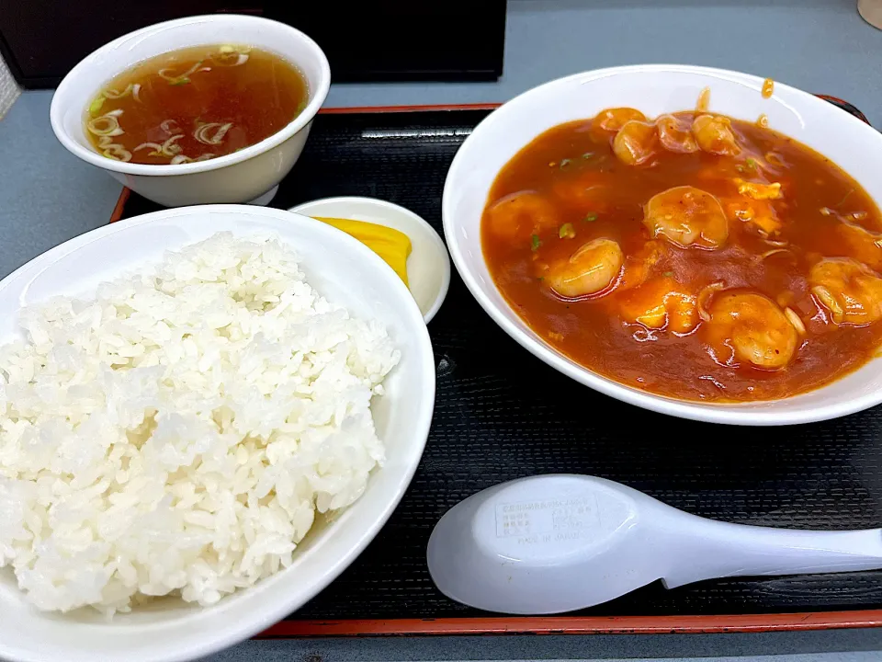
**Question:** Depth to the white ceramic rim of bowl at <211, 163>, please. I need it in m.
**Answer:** approximately 0.315 meters

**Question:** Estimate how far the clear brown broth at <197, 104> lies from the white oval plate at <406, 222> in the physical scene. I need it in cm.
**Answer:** approximately 11.2 centimeters

